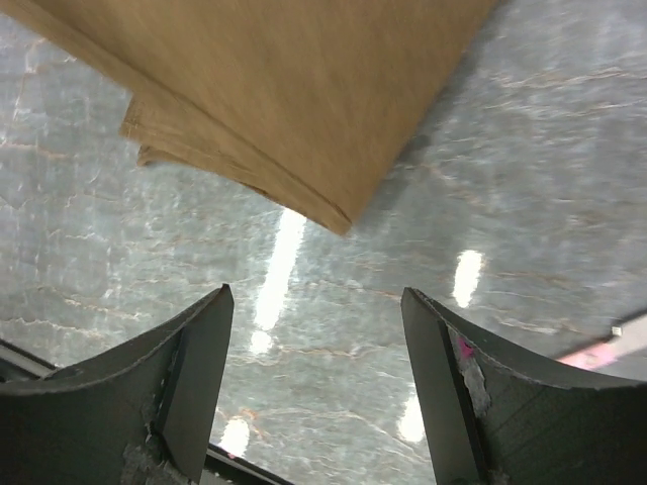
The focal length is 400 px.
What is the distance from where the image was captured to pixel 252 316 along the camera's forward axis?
0.964ft

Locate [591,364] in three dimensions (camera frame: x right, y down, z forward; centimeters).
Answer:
(16.2, 7.3, 23.4)

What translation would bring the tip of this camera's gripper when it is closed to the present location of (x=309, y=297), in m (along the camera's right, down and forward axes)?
(-0.006, 0.018, 0.132)

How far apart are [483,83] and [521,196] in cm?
7.3

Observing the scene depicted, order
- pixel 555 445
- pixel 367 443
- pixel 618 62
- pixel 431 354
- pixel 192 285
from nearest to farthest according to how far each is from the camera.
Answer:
pixel 555 445, pixel 431 354, pixel 618 62, pixel 367 443, pixel 192 285

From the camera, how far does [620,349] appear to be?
23.2 centimetres

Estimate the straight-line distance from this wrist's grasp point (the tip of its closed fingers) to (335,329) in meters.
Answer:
0.136

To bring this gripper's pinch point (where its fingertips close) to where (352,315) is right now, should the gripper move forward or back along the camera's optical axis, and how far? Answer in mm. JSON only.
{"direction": "forward", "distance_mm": 125}

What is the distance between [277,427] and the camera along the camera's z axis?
11.74 inches

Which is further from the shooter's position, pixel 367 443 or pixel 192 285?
pixel 192 285

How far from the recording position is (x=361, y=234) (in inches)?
10.51

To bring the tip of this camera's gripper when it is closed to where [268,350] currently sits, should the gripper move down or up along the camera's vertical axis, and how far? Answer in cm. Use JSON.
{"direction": "down", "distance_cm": 5.9}

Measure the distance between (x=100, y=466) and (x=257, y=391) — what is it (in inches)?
9.73

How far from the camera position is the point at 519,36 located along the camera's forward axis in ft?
0.758

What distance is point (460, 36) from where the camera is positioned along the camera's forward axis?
0.742 ft

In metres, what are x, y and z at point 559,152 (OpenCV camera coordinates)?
(0.141, -0.054, 0.232)

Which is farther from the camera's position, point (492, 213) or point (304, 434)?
point (304, 434)

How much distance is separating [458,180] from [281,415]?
0.211 m

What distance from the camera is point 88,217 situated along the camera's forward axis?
323mm

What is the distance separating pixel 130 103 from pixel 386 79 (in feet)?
0.665

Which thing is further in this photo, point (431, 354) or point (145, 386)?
point (431, 354)

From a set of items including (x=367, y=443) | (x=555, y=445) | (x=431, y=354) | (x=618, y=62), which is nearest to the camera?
(x=555, y=445)

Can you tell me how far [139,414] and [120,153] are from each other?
284mm

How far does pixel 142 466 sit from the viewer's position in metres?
0.076

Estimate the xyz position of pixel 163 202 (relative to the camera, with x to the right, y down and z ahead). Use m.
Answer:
(-0.122, -0.031, 0.303)

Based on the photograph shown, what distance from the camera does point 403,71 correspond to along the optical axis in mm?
217

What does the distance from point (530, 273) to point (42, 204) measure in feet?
1.252
